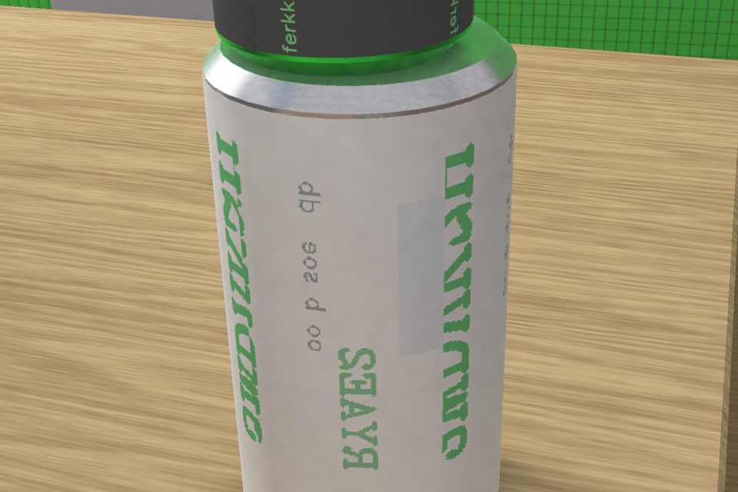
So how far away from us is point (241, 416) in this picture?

10.2 inches.

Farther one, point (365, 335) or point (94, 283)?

Point (94, 283).

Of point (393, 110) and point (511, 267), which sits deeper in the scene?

Point (511, 267).

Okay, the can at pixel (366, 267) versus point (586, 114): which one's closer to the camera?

The can at pixel (366, 267).

